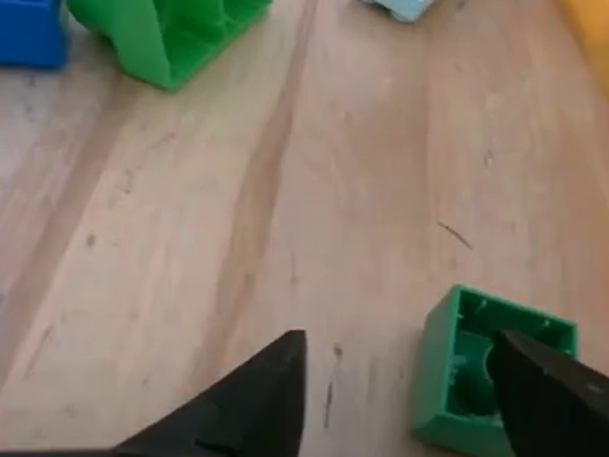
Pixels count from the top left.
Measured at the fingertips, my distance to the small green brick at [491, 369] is 2.0 centimeters.
